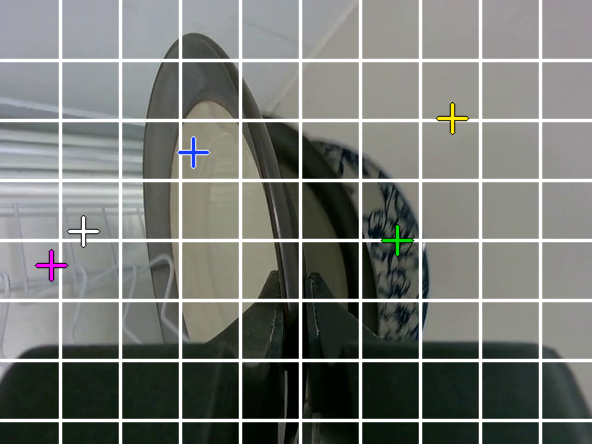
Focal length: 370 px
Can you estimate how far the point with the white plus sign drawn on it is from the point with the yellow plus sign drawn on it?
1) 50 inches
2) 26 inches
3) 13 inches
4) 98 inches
3

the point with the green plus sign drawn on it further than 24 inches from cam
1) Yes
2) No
2

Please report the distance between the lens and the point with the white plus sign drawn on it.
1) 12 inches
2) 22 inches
1

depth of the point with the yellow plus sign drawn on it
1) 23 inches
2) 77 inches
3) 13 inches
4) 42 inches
3

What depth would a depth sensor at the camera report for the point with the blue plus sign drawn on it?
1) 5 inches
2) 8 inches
2

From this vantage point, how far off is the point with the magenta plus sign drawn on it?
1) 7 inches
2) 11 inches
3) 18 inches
2

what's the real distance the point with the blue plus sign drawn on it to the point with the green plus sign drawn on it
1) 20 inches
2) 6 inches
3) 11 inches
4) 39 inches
2

